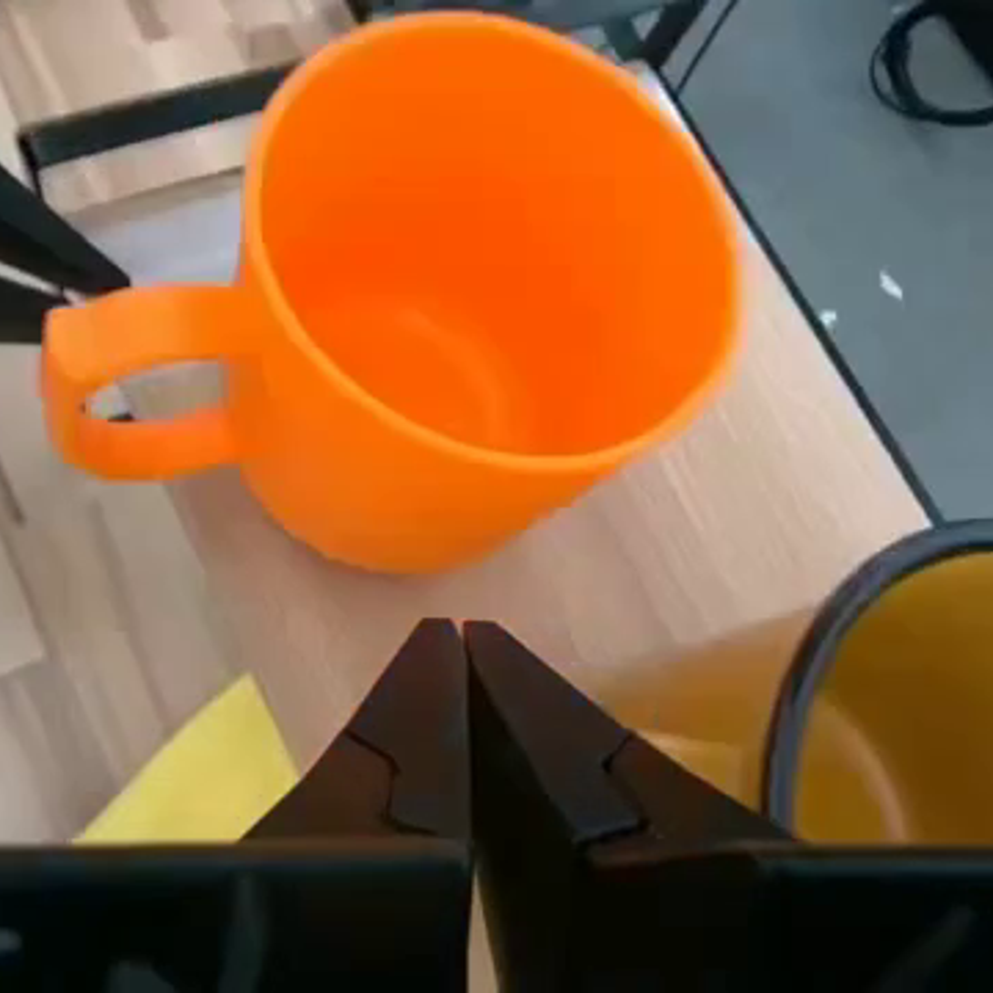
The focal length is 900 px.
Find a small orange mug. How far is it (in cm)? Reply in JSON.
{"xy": [464, 277], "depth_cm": 20.7}
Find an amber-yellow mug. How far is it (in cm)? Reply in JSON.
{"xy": [975, 688], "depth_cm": 17.9}
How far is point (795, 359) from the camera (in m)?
0.271
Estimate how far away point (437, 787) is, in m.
0.066
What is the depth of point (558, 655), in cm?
22.3
